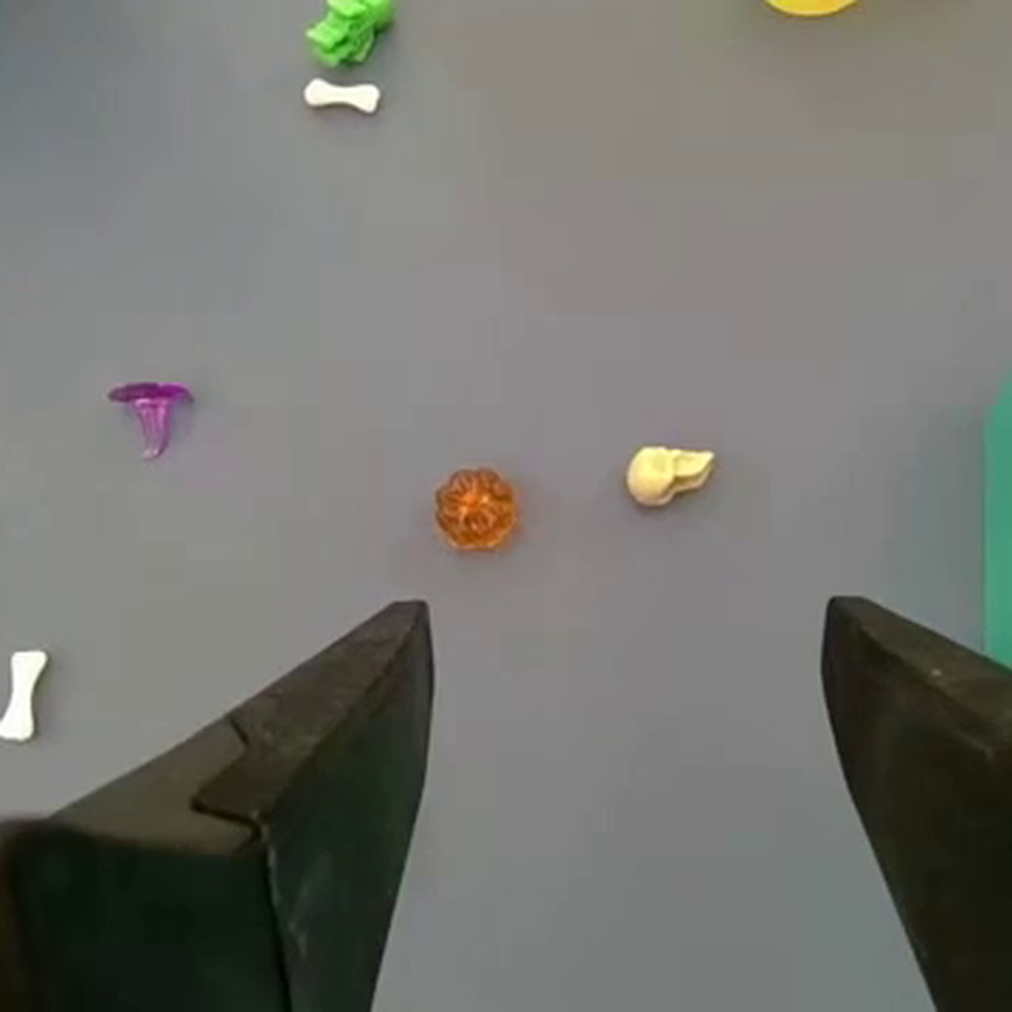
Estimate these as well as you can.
Operator: With pixel x increasing to the right, is the image centre's x minus the beige skull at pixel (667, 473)'s x-coordinate positive or negative? Answer in JSON.
Robot: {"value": "negative"}
Operator: If I want to set a napkin beside the orange pumpkin-like bead at pixel (479, 504) on the side facing the beige skull, which side of the orange pumpkin-like bead at pixel (479, 504) is that in the image, right or left? Answer in JSON.
Robot: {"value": "right"}
